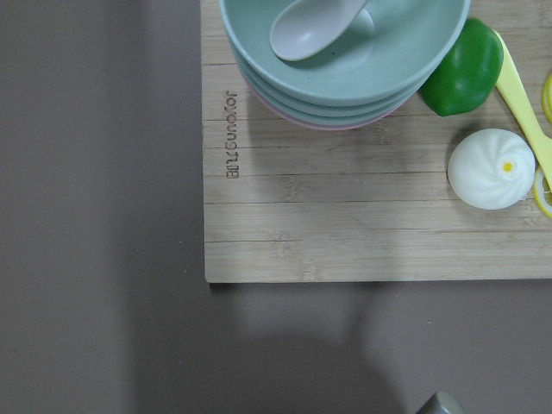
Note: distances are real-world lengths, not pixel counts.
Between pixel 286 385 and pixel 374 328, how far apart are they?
87 millimetres

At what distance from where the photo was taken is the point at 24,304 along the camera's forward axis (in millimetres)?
337

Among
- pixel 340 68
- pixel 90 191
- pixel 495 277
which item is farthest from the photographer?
pixel 90 191

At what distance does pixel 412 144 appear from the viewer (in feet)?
1.033

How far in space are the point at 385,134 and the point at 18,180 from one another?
1.010 feet

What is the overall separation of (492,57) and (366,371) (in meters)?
0.253

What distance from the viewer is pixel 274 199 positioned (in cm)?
31.8

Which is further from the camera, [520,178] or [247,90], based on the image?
[247,90]

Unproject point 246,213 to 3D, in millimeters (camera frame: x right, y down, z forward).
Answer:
(-25, 6, 319)

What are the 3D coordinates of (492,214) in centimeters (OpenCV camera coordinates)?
(17.0, 0.7, 31.3)

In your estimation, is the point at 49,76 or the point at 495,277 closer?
the point at 495,277

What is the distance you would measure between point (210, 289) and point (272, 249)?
0.210 feet

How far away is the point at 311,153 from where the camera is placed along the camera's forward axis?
0.317m

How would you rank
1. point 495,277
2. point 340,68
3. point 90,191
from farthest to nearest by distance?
1. point 90,191
2. point 495,277
3. point 340,68

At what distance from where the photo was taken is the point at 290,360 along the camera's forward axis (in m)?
0.329

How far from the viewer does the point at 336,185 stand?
317 millimetres

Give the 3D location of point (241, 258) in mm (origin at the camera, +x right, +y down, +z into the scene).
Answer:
(-29, 42, 319)

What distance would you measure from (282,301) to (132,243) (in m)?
0.134

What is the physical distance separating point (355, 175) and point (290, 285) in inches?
4.09

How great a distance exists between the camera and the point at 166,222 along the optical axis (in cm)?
33.3

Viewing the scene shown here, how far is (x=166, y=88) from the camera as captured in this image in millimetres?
333

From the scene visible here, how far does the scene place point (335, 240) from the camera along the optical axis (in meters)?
0.317

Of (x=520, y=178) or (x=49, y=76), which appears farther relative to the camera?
(x=49, y=76)
